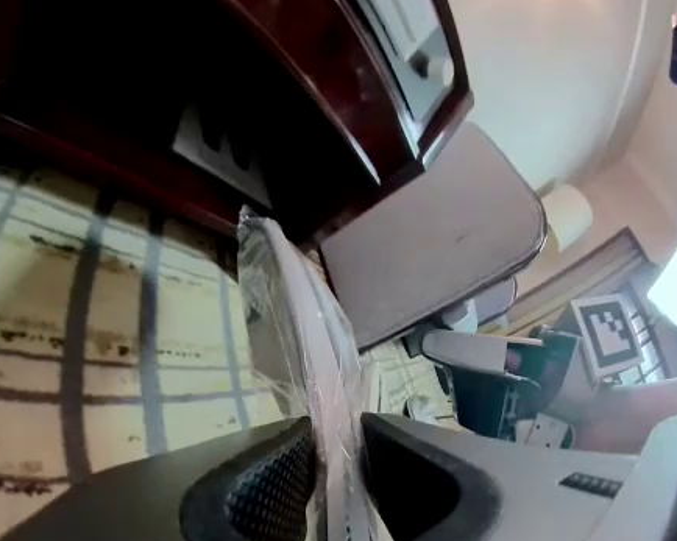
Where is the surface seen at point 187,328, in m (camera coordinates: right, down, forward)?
(-0.206, 0.076, 0.286)

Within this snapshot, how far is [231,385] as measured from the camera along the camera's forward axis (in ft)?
0.959

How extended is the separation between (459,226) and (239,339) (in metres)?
0.575

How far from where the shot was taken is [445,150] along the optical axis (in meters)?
0.692

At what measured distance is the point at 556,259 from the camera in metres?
1.698

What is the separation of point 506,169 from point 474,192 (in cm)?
11.9

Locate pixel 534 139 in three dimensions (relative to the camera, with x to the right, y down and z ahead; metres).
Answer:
(1.075, -0.751, 1.019)

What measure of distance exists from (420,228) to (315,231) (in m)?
0.389

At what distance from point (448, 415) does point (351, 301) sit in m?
1.171

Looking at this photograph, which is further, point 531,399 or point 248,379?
point 248,379

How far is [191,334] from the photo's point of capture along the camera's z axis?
0.934 ft

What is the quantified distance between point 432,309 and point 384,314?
0.128 m

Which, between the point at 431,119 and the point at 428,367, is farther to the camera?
the point at 428,367

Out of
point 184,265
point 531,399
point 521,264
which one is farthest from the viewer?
point 521,264

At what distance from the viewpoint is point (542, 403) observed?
5.01 inches

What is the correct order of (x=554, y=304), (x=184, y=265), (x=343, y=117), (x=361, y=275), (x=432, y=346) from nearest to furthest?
(x=432, y=346) < (x=343, y=117) < (x=184, y=265) < (x=361, y=275) < (x=554, y=304)

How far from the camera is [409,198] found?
701 mm

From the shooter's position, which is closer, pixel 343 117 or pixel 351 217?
pixel 343 117

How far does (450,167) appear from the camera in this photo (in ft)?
2.164

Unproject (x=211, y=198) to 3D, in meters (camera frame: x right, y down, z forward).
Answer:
(-0.168, -0.098, 0.290)

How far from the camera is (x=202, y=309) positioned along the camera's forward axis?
1.057ft

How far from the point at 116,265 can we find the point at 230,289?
0.614ft

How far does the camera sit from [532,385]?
13.5 cm
